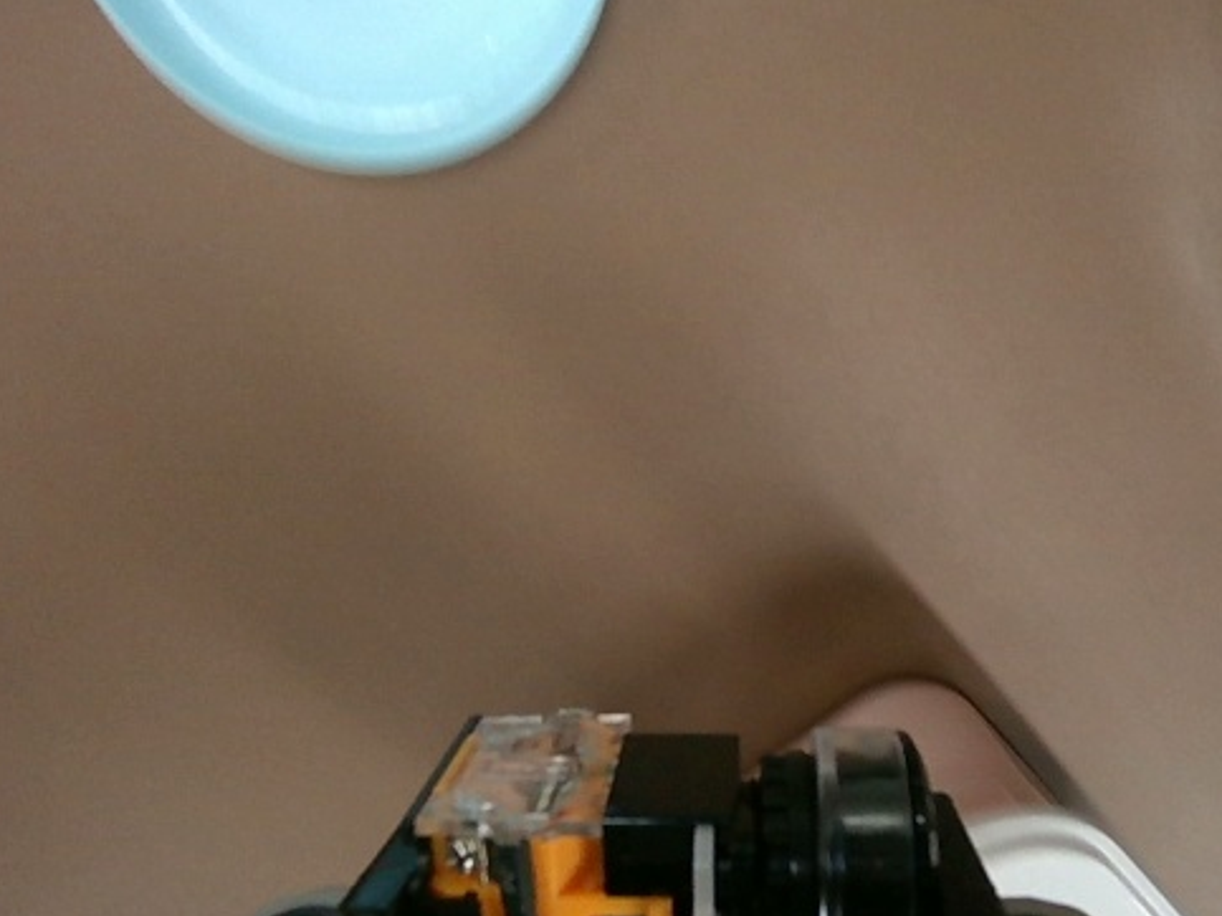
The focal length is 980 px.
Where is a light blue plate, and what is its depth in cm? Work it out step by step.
Position in the image: (368, 24)
Endpoints: (115, 24), (595, 24)
Size in the image = 595 - 115 = 480 px
True size: about 16.4 cm
Depth = focal length * true size / size in the image = 980 * 16.4 / 480 = 33.5 cm
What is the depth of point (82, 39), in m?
0.347
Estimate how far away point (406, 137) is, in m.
0.367
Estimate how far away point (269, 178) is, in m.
0.377
